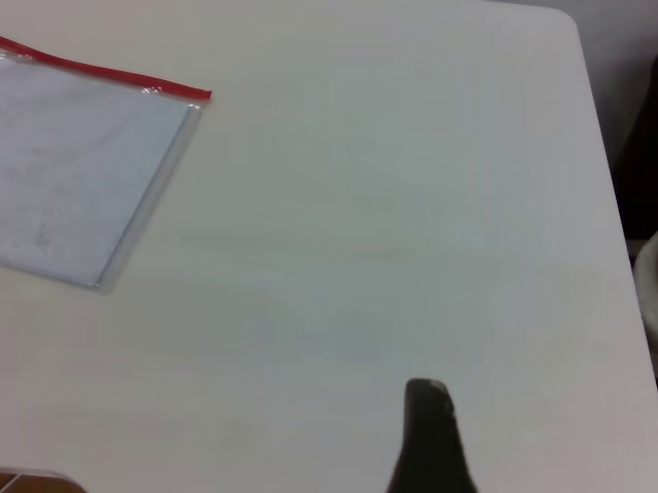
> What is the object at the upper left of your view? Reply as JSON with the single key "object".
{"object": "clear plastic pouch"}
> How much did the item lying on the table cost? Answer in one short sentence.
I can't tell its price from the photo.
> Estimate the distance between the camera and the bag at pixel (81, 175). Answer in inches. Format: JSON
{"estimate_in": 22.6}
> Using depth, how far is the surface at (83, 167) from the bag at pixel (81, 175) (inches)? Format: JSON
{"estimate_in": 0.3}
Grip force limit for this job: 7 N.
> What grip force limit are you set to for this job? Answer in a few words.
7 N
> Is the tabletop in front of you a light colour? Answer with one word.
Yes
